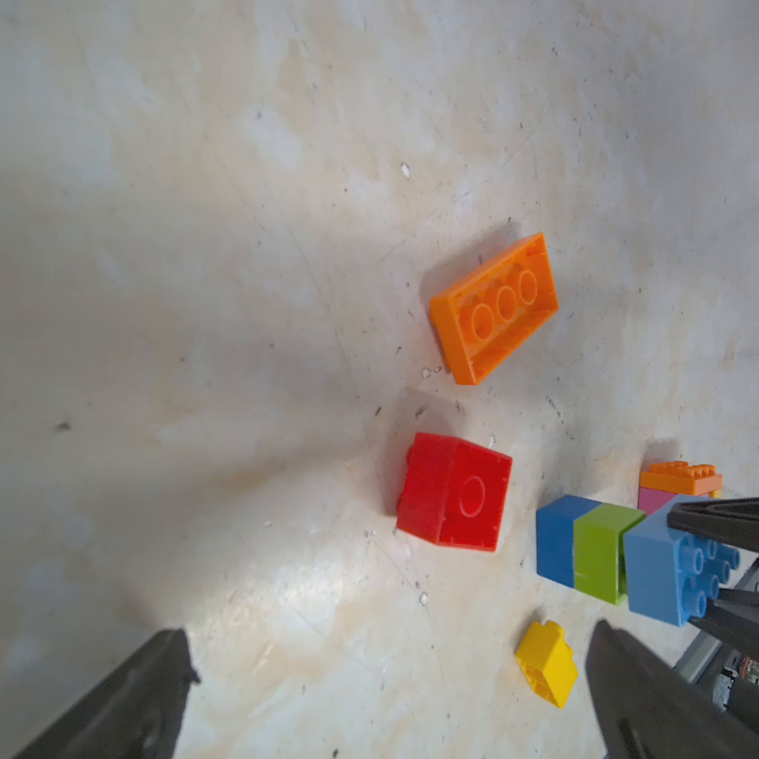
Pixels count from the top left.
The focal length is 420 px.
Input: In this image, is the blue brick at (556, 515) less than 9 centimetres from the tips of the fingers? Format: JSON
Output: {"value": false}
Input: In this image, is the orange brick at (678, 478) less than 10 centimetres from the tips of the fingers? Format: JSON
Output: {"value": false}
